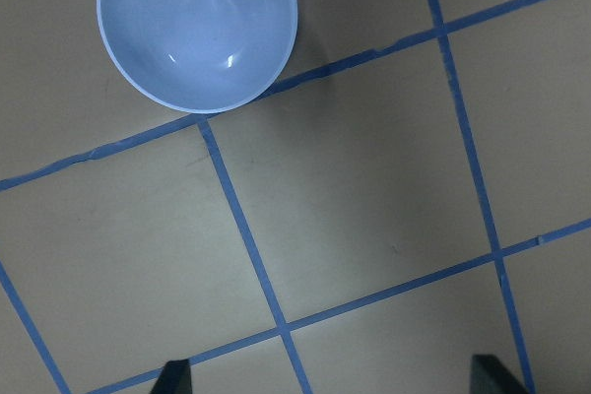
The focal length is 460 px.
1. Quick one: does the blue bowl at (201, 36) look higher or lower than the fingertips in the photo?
In the photo, the blue bowl at (201, 36) appears higher than the fingertips.
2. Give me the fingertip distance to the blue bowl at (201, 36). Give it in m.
About 0.336 m from the blue bowl at (201, 36).
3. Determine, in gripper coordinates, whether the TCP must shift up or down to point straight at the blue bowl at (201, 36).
The gripper should go up.
